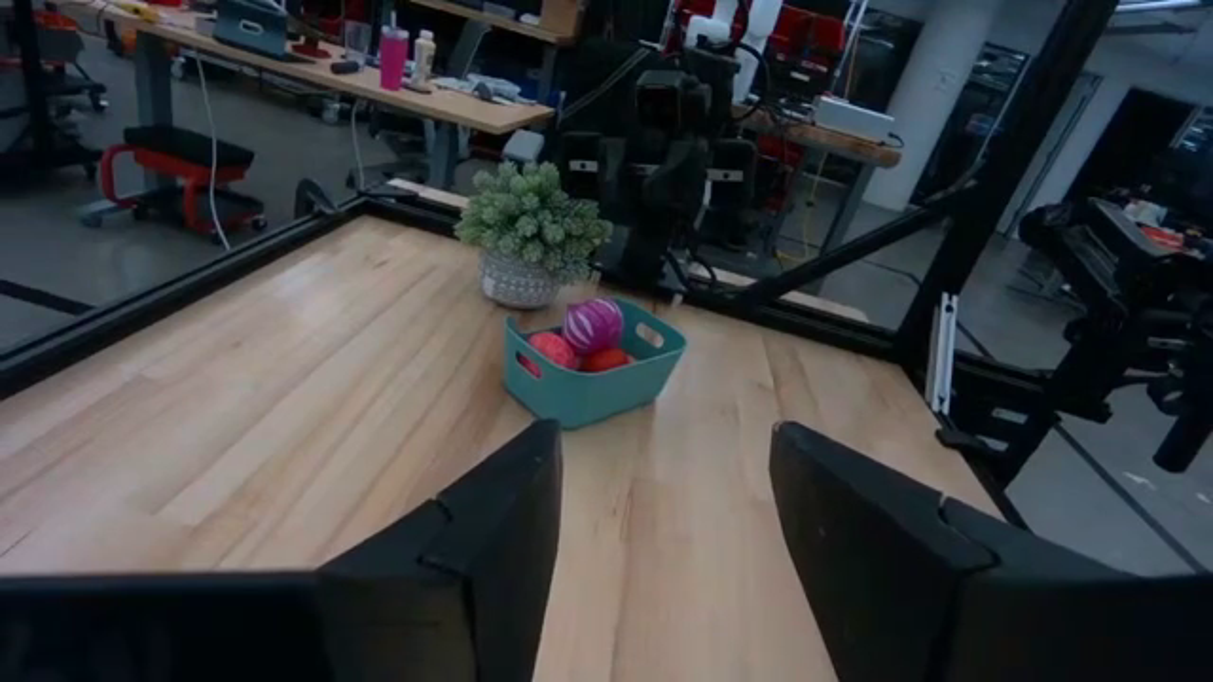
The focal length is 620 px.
The ball at x=596, y=315 is roughly five centimetres across.
The plant appears at a camera distance of fifty-nine centimetres.
